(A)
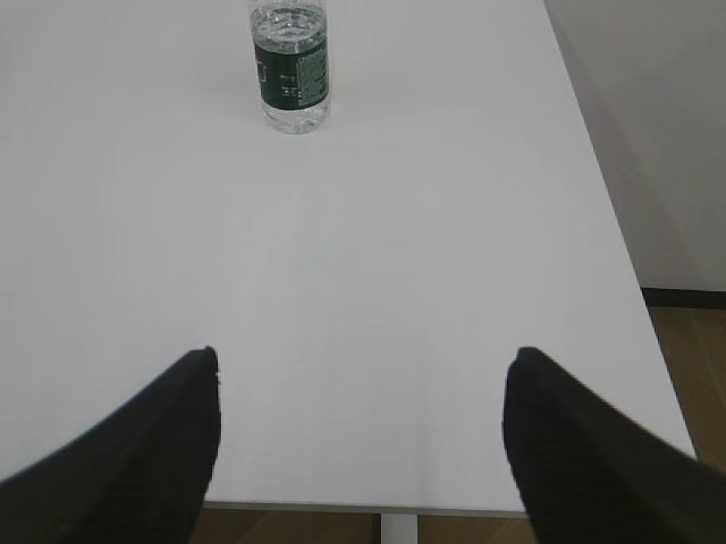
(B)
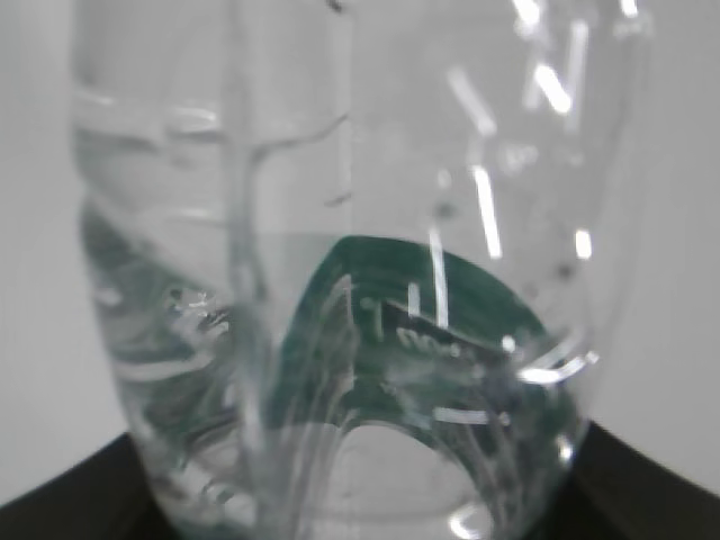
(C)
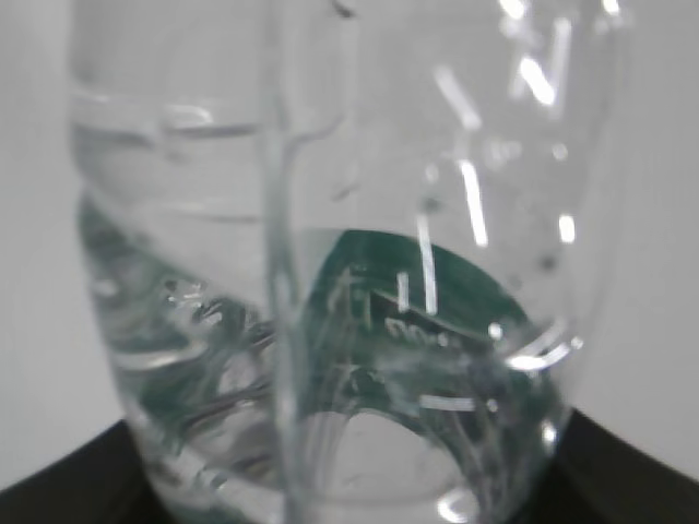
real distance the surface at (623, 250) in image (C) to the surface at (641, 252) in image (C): 0.3 inches
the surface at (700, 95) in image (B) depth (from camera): 8.4 inches
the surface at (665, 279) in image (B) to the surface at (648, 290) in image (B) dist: 0.3 inches
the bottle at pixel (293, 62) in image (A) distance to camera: 17.1 inches
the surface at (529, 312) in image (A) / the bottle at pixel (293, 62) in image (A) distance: 10.2 inches
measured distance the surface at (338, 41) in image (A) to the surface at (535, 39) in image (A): 8.3 inches
